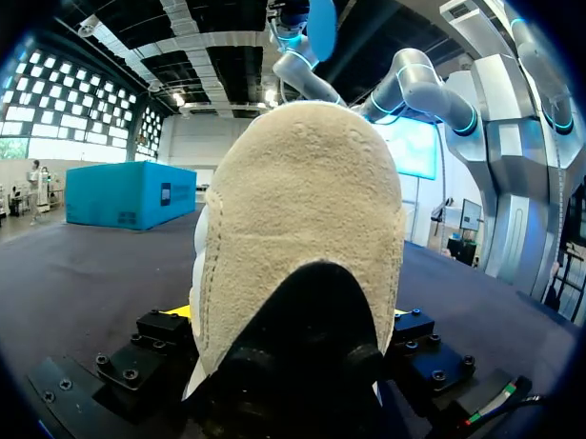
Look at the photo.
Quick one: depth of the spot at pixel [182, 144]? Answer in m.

5.615 m.

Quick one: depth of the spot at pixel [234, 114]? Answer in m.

6.061 m.

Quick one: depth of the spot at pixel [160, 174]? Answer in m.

0.371 m.

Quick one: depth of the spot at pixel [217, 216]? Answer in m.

0.056 m.

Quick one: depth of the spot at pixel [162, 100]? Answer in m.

4.710 m.

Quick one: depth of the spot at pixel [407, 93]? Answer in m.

0.379 m.

